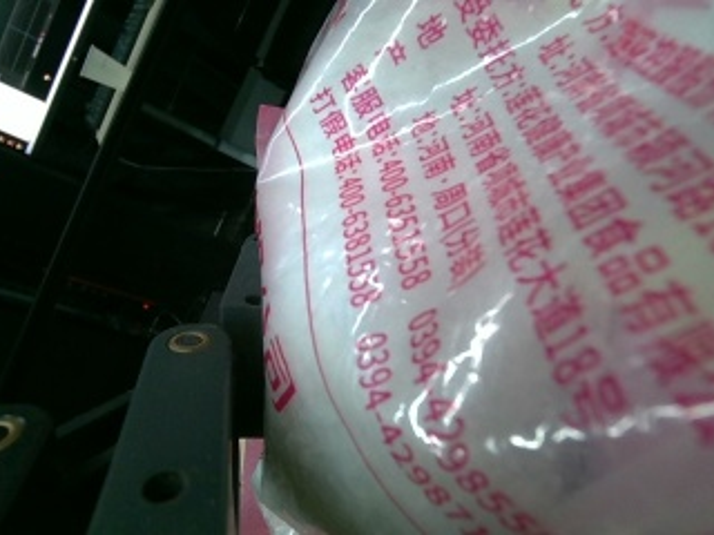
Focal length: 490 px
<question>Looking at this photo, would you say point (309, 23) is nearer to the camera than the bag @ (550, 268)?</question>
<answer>No</answer>
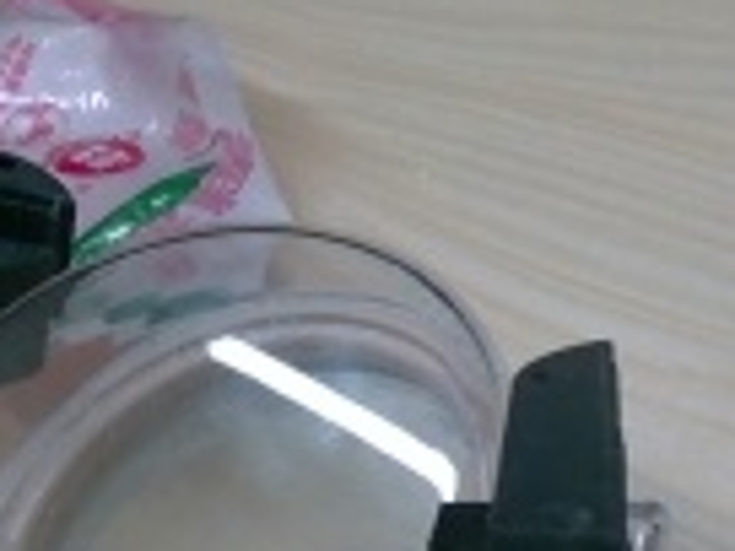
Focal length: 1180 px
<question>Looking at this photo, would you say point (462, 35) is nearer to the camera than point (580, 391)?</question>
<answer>No</answer>
